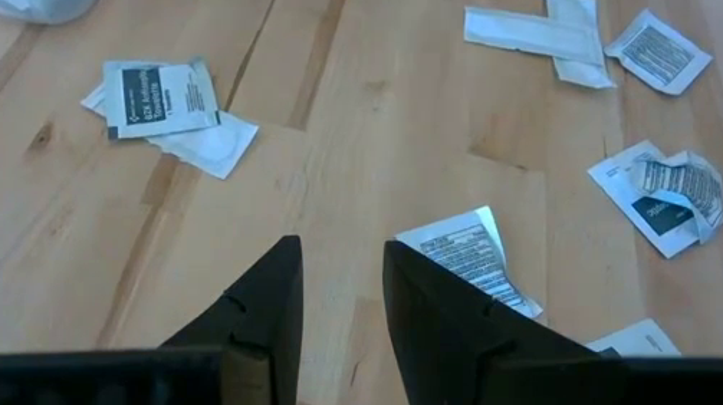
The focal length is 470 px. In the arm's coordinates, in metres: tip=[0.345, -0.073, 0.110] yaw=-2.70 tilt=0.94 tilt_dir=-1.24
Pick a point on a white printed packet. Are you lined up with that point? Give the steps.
White printed packet: at (651, 49)
Spot straight below the gripper: (297, 356)
Offset right in the image ≈ 0.229 m
Offset up in the image ≈ 0.192 m
Image right, in the arm's axes = (cos(yaw), sin(yaw)) = (cos(-2.70), sin(-2.70)) = (-0.904, -0.427)
Image up, in the arm's axes = (-sin(yaw), cos(yaw)) = (0.427, -0.904)
Move = offset right × image right + offset up × image up = 0.229 × (-0.904, -0.427) + 0.192 × (0.427, -0.904) = (-0.125, -0.271) m
Target = tip + move = (0.345, -0.073) + (-0.125, -0.271) = (0.220, -0.344) m
Length of the move = √((-0.125)² + (-0.271)²) = 0.298 m
Lined up (within 0.02 m)? 0.298 ≥ 0.02, so no
